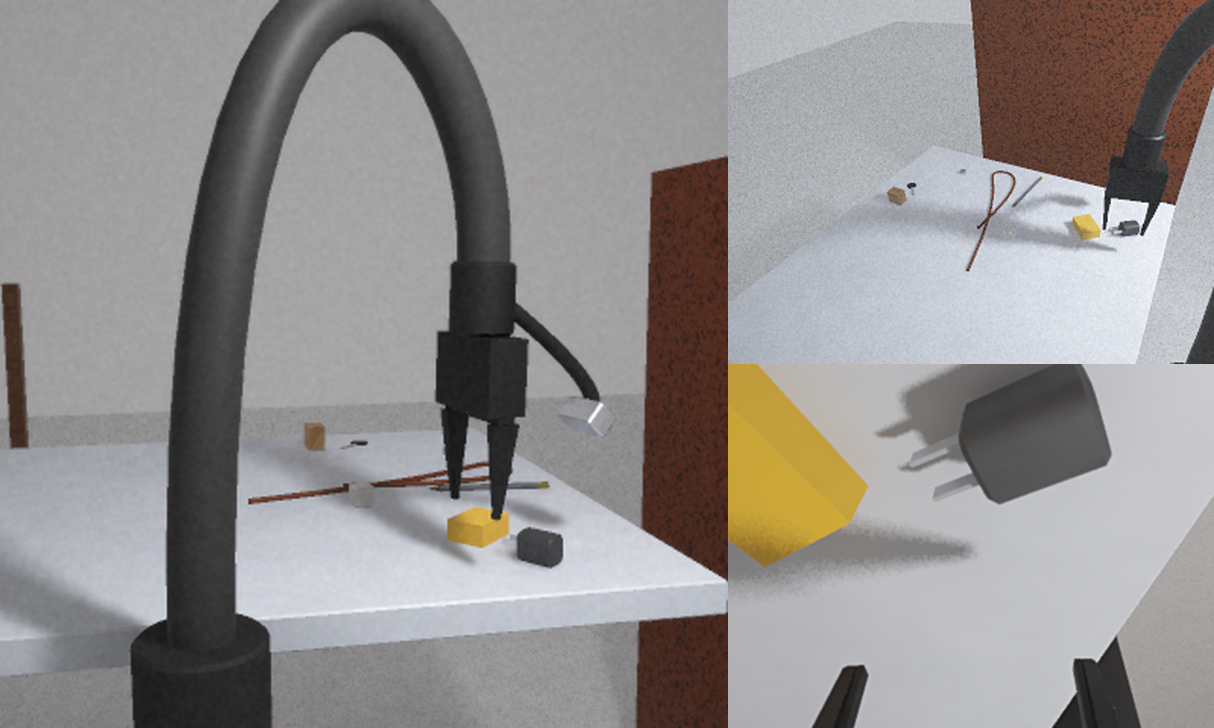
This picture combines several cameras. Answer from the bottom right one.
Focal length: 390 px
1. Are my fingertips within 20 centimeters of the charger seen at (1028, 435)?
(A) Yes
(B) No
A
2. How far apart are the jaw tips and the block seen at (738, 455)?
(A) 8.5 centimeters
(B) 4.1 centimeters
A
